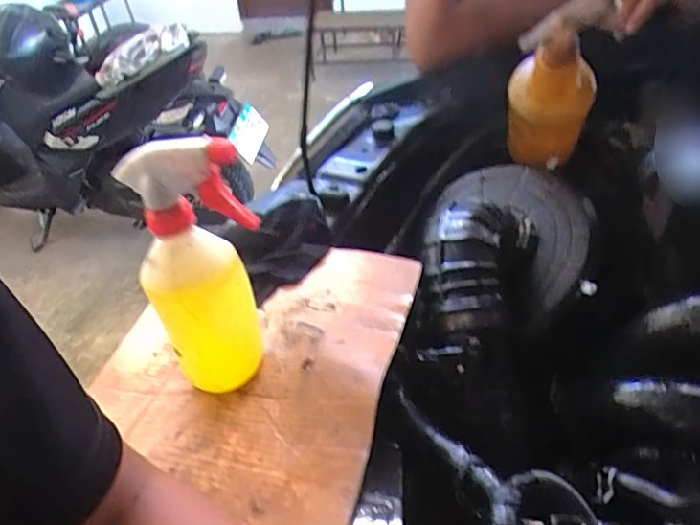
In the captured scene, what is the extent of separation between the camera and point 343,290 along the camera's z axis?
51.9 cm

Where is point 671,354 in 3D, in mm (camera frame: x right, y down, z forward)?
(309, 89, 516)

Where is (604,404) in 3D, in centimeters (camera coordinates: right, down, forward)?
(23.8, 13.3, 50.3)

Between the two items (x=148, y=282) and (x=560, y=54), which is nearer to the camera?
(x=148, y=282)

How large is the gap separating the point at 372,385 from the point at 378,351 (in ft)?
0.118

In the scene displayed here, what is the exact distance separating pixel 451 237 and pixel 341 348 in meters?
0.176

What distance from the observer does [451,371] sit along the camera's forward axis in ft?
1.626

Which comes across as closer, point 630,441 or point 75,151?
point 630,441

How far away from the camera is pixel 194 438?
0.420 metres

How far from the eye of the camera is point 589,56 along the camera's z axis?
642 millimetres

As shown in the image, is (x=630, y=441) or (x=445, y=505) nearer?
(x=445, y=505)

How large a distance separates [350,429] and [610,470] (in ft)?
0.799

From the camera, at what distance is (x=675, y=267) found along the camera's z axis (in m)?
0.660

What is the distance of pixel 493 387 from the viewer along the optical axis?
0.488m

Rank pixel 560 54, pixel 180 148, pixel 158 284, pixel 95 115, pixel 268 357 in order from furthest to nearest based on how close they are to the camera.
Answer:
pixel 95 115, pixel 560 54, pixel 268 357, pixel 158 284, pixel 180 148

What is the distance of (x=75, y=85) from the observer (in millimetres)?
1929

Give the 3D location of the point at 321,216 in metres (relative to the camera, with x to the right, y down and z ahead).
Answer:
(-0.033, -0.053, 0.608)

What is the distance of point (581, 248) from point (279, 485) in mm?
408

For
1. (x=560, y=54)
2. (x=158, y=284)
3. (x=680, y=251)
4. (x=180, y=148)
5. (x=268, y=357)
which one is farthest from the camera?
(x=680, y=251)

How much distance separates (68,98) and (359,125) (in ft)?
5.152

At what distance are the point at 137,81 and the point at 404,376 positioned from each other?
1650 millimetres

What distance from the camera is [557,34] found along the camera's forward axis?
0.505 m

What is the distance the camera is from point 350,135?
2.646 ft
